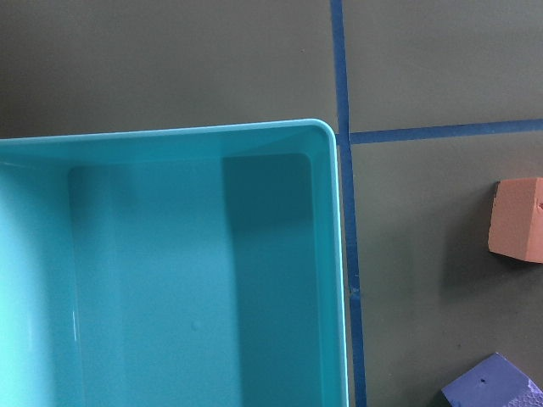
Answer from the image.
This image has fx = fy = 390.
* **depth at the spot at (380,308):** 34.9 cm
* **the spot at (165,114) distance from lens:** 35.2 cm
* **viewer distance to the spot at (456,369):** 34.7 cm
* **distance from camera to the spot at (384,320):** 34.9 cm
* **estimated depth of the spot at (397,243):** 34.6 cm
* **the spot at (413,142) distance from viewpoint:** 34.2 cm
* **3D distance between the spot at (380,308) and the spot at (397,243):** 5.9 cm
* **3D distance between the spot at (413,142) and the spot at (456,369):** 20.3 cm
